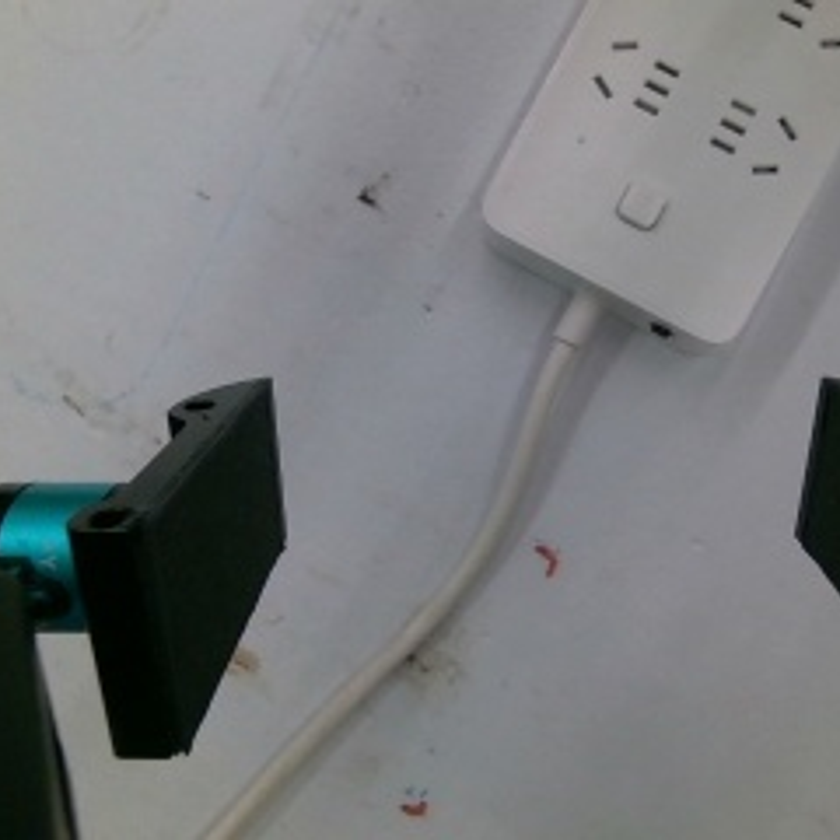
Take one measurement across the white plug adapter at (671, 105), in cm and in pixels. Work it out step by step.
True size ≈ 8.5 cm
Opposite edges: (563, 46), (818, 186)
Apparent size = sqrt((818 - 563)^2 + (186 - 46)^2) = 291 px
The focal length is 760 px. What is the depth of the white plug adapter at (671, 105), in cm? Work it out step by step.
Distance from the camera = focal length * true size / apparent size = 760 * 8.5 / 291 = 22.2 cm
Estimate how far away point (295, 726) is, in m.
0.26
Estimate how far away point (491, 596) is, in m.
0.25
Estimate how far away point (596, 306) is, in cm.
23.6
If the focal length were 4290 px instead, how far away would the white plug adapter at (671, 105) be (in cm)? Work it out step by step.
Distance from the camera = focal length * true size / apparent size = 4290 * 8.5 / 291 = 125.3 cm
